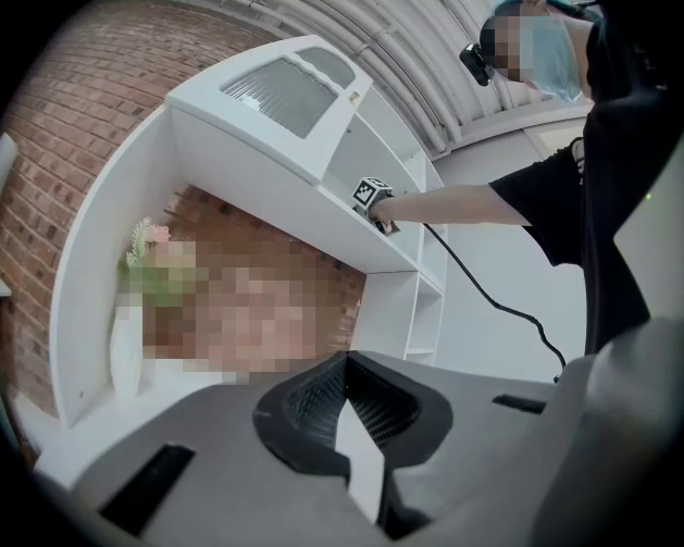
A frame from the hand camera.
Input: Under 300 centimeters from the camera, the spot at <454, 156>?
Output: Yes
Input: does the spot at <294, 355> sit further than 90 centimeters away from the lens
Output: No
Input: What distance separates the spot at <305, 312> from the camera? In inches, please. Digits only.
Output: 23.2
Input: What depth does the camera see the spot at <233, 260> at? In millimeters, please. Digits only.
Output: 443
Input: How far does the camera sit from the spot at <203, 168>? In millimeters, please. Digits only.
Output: 252
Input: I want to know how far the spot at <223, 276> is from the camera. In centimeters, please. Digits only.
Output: 42.4
